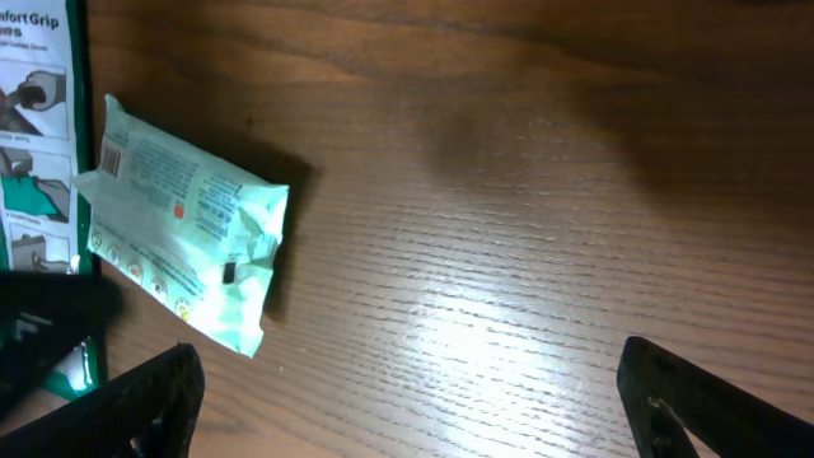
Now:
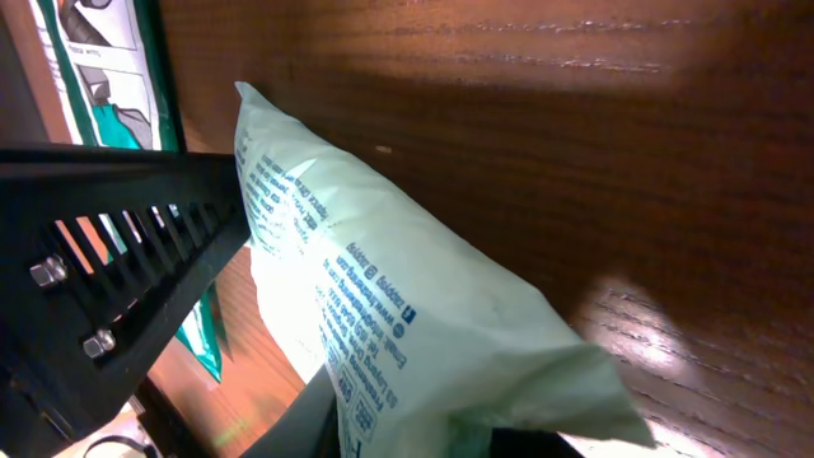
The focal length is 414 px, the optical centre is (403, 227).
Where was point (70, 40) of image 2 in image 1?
[1, 128]
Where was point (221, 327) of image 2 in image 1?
[105, 359]
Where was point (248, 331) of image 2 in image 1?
[136, 353]
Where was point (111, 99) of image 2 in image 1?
[32, 173]
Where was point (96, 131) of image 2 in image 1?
[1, 197]
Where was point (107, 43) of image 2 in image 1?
[39, 133]
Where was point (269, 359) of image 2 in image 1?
hidden
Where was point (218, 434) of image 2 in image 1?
out of view
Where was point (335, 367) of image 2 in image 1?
moved
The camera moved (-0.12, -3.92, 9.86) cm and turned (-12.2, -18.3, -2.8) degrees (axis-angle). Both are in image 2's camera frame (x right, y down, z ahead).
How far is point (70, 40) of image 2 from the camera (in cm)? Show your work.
In image 1: (1, 128)
Lens distortion: small
With the camera's turn undone = (1, 128) rotated by (12.2, 18.3, 2.8) degrees = (191, 46)
Shift in x = 191 − 70 = 121 px
Pixels from centre = 191 − 403 = -212 px
Depth = (focal length × move right − pixels from centre × move ahead) ÷ shift = (414 × (-0.12) − (-212) × 9.86) ÷ 121 = (-49.68 − (-2090.32)) ÷ 121 = 2040.64 ÷ 121 = 16.9 cm
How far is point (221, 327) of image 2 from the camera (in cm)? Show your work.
In image 1: (105, 359)
Lens distortion: small
With the camera's turn undone = (105, 359) rotated by (12.2, 18.3, 2.8) degrees = (277, 245)
Shift in y = 245 − 327 = -82 px
Pixels from centre = 245 − 227 = 18 px
Depth = (focal length × move down − pixels from centre × move ahead) ÷ shift = (414 × (-3.92) − 18 × 9.86) ÷ (-82) = (-1622.88 − 177.48) ÷ (-82) = -1800.36 ÷ (-82) = 22.0 cm
